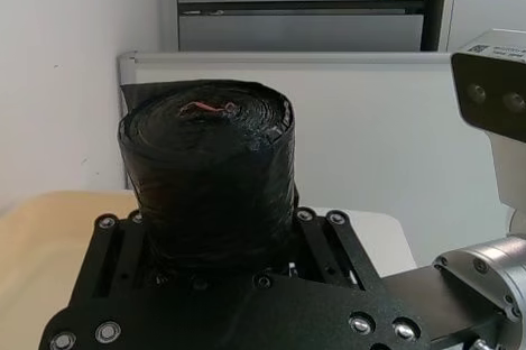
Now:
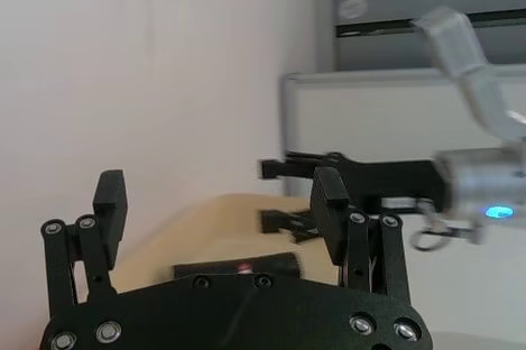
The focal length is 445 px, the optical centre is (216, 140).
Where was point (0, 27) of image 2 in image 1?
out of view
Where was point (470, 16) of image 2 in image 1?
[300, 3]
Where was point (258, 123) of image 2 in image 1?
[91, 107]
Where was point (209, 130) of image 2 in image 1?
[27, 116]
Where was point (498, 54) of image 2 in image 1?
[327, 41]
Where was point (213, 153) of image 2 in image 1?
[34, 143]
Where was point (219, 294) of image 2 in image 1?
on the gripper
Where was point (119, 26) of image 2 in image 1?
out of view
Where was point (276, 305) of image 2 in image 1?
on the gripper
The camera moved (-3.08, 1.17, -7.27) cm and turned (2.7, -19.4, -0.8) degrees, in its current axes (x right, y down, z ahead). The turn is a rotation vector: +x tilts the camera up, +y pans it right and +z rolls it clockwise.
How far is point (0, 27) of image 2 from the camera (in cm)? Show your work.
Same point in image 1: out of view, so can't triangulate
Estimated depth ≈ 39.3 cm
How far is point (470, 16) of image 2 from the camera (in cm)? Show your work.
Same point in image 1: (300, 3)
Lens distortion: small
Without the rotation = (300, 3) rotated by (-2.7, 19.4, 0.8) degrees = (473, 11)
Disparity in y = 11 - 16 = -5 px, too small to triangulate
Estimated depth ≈ 105.3 cm
